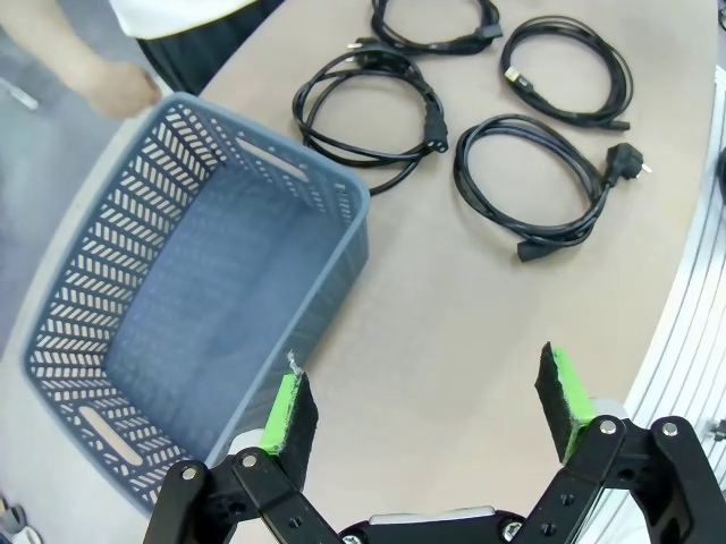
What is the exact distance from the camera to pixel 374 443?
1.180 ft

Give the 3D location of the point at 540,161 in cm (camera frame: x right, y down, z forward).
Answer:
(18.8, -12.4, 39.9)

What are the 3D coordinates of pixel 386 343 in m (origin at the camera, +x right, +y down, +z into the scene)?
(0.020, 0.061, 0.378)

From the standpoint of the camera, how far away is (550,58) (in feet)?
1.390

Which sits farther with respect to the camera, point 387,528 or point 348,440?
point 348,440

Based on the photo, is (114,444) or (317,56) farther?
(317,56)

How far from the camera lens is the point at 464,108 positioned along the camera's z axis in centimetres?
41.9

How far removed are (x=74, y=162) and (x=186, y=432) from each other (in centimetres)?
182.1

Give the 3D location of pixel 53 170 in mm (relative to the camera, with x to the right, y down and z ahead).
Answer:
(-1528, -530, 1564)

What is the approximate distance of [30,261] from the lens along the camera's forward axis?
147.4 centimetres

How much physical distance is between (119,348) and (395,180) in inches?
13.92

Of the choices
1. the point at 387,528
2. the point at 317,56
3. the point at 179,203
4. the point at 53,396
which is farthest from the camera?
the point at 317,56

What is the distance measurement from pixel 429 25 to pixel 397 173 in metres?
0.222

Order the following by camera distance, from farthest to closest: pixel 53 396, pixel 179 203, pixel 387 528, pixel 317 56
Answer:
pixel 317 56, pixel 179 203, pixel 53 396, pixel 387 528

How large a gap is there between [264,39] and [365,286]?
1.175ft

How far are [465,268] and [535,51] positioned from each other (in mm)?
301

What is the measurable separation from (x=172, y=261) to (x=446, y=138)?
1.021 feet

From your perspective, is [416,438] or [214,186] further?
[214,186]

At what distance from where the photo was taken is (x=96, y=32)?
5.657 ft

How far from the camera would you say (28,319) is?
4.654 ft

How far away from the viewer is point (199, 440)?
0.374 metres

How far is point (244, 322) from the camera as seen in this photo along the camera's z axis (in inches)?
15.41

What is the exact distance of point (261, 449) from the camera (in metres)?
0.097
